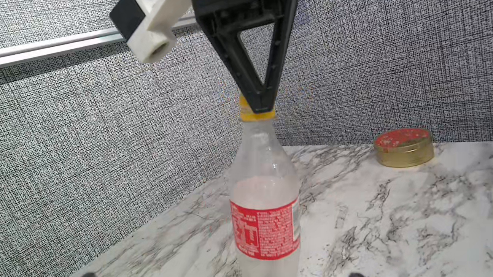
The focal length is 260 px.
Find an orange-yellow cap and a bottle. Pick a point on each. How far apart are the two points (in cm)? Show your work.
Orange-yellow cap: pixel (248, 116), depth: about 20.2 cm
Bottle: pixel (263, 178), depth: about 20.1 cm
Gap across the image: about 4.7 cm
Depth gap = 20.2 - 20.1 = 0.1 cm
Straight-line distance = sqrt(gap across the image^2 + depth gap^2) = sqrt(4.7^2 + 0.1^2) = 4.7 cm
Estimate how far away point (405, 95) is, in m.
0.589
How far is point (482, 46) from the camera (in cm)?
47.0
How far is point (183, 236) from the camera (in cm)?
55.1
